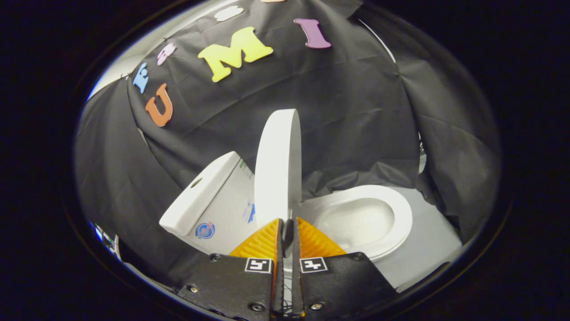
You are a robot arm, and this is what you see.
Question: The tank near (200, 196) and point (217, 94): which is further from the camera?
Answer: point (217, 94)

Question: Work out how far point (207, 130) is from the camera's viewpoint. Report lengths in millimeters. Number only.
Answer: 841

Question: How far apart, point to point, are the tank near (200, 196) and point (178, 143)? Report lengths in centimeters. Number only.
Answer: 95.6

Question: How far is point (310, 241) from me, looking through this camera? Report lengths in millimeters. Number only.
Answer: 96

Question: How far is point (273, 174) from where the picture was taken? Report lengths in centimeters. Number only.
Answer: 14.3

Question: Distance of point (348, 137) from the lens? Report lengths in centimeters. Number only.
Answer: 90.6

